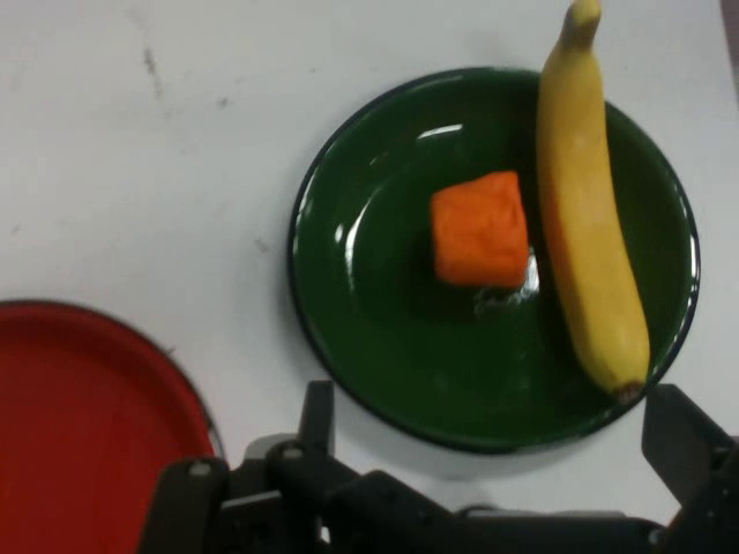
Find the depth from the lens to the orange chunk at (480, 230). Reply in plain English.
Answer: About 35.6 centimetres from the camera.
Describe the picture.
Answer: A gripper is over a white surface with a green plate holding a banana and an orange block, and part of a red plate is at the lower left.
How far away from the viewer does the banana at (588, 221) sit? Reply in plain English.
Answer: Around 37.1 centimetres.
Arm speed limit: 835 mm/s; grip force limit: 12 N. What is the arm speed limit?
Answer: The arm speed limit is 835 mm/s.
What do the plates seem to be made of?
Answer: They look like enamel-coated metal.
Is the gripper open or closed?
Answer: It is open.
